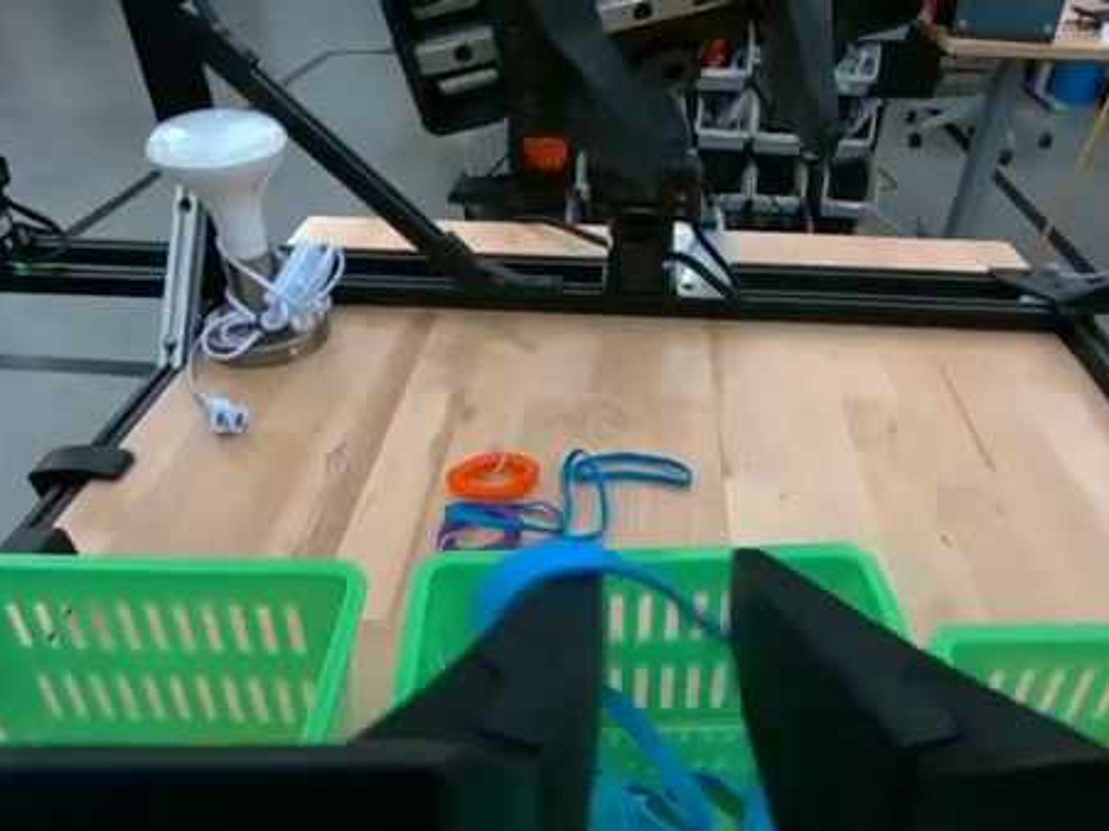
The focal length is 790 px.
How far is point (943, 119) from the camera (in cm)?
348.0
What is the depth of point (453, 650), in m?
0.189
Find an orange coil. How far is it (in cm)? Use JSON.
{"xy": [510, 465], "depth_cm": 52.6}
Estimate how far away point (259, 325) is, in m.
0.609
